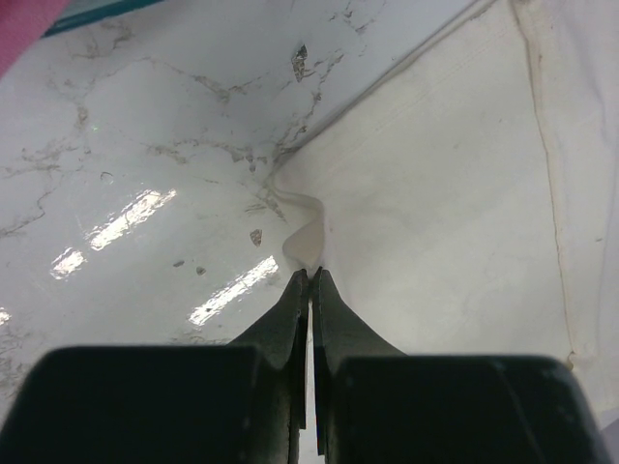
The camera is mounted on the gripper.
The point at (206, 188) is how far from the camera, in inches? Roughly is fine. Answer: About 7 inches from the camera.
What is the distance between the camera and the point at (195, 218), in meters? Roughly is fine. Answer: Somewhere near 0.18 meters.
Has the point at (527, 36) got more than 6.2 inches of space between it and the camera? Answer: Yep
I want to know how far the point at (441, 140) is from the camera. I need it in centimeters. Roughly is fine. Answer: 21 centimeters.
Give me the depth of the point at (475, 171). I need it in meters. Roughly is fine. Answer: I'd estimate 0.23 meters.
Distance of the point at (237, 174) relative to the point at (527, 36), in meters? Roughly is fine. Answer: Looks like 0.17 meters.
